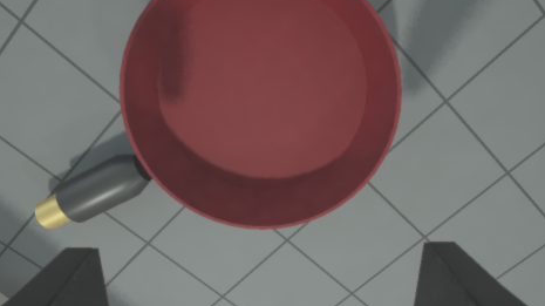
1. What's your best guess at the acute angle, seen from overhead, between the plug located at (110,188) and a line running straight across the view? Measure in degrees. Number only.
27
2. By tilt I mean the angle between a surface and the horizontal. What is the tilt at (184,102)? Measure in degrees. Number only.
0
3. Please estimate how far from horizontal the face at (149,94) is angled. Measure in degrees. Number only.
65
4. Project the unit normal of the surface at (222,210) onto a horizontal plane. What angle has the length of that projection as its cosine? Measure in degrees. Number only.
11
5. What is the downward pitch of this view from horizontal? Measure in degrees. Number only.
69
